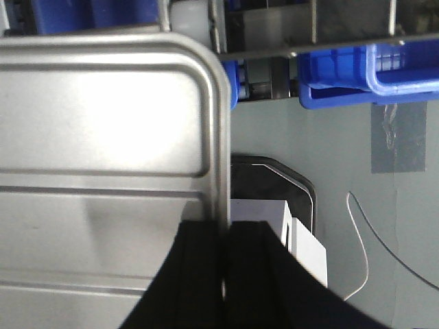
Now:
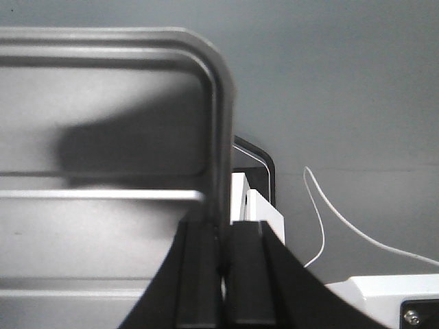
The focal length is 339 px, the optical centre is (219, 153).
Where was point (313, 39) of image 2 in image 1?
hidden
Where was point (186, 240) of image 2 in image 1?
on the gripper
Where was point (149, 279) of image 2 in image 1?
hidden
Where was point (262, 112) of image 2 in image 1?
[307, 141]
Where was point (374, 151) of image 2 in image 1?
[427, 187]
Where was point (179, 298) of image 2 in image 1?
on the gripper
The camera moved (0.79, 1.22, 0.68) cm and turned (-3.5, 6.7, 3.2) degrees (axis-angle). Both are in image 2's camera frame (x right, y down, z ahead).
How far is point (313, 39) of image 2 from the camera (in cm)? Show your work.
Same point in image 1: hidden, so can't triangulate
Estimated depth ≈ 97.4 cm
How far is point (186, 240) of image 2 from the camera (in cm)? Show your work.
Same point in image 1: it moves with the camera, so can't triangulate
Estimated depth ≈ 11.0 cm
